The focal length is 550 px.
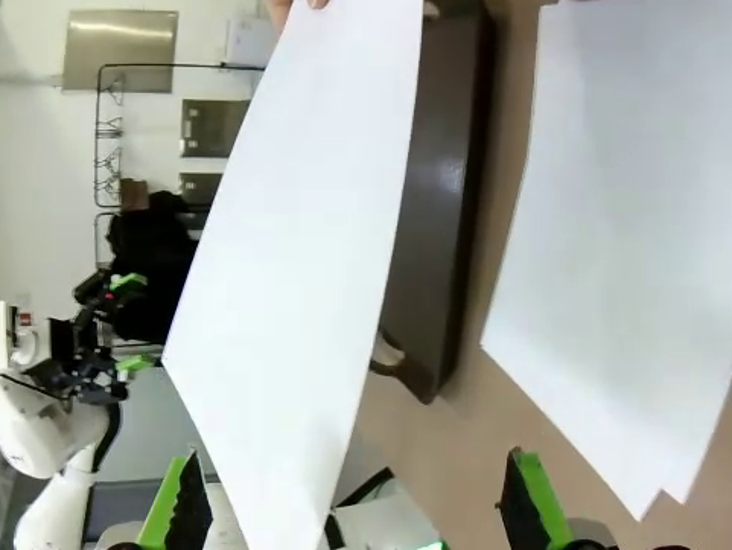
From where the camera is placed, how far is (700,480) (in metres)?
0.26

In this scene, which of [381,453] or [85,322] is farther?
[381,453]

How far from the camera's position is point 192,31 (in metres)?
3.76

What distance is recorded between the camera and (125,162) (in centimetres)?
381.2

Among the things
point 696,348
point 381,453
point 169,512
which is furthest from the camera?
point 381,453

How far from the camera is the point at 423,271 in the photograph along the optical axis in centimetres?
56.9

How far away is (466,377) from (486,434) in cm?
5.9

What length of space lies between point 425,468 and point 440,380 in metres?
0.13

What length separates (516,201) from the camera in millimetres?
429

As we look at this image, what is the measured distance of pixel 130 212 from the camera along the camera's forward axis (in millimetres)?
3803

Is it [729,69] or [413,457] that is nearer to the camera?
[729,69]

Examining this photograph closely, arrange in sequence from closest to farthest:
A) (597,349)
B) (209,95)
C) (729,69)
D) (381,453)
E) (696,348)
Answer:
(729,69)
(696,348)
(597,349)
(381,453)
(209,95)

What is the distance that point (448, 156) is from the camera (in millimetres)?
514

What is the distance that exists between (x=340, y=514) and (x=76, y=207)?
3.78 m

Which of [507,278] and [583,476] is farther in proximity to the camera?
[507,278]

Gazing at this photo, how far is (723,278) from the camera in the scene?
258 millimetres

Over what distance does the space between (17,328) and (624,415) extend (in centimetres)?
58.5

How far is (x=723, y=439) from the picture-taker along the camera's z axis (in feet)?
0.83

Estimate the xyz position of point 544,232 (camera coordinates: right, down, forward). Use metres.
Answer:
(0.135, -0.033, 0.401)

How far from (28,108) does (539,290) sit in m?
4.20

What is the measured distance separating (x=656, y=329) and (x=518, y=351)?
0.14 m

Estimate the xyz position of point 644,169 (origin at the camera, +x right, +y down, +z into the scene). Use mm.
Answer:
(173, -67, 308)

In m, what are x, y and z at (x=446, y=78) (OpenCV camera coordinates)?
(0.078, -0.191, 0.507)
